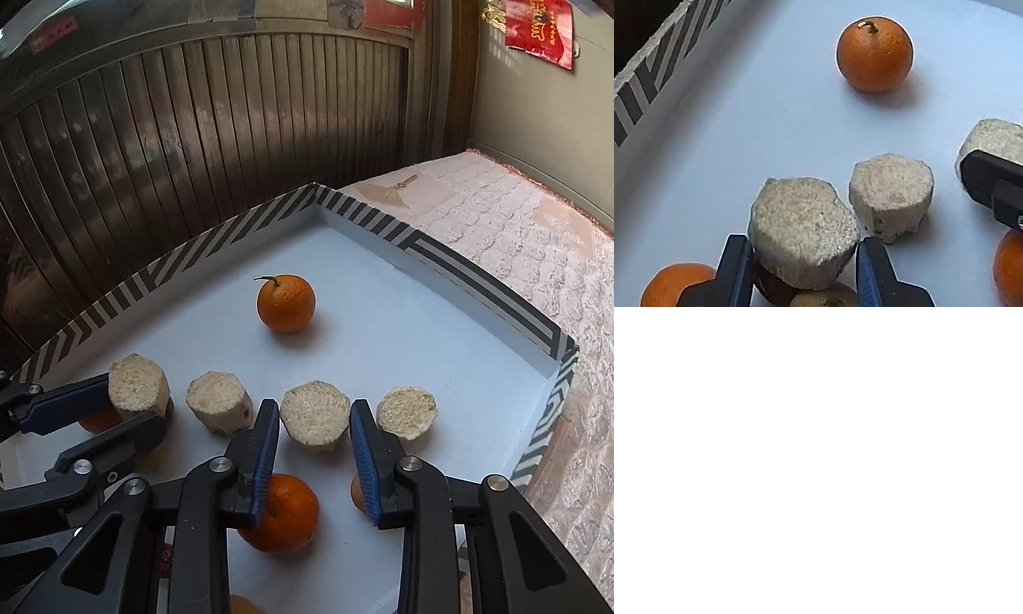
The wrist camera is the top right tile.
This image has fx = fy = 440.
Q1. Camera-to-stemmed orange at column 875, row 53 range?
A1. 16.9 centimeters.

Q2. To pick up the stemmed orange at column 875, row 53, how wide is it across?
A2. 3.2 centimeters.

